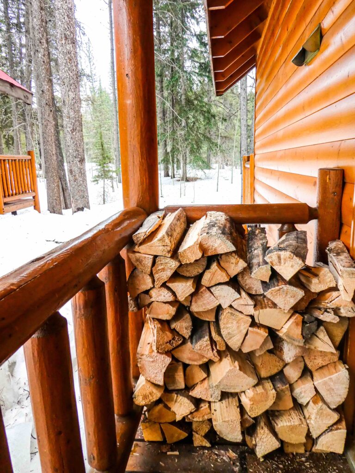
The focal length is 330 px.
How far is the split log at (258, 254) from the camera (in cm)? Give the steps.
Opposite edges: (255, 227), (261, 281)
Real span ≈ 20.9 cm
Apparent span = √((261 - 255)² + (281 - 227)²) = 54 px
Distance from the camera = focal length · real span / apparent span = 330 · 20.9 / 54 = 127.7 cm
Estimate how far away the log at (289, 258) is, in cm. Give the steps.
Opposite edges: (270, 265), (306, 232)
Real span ≈ 19.2 cm
Apparent span = √((306 - 270)² + (265 - 232)²) = 49 px
Distance from the camera = focal length · real span / apparent span = 330 · 19.2 / 49 = 129.3 cm
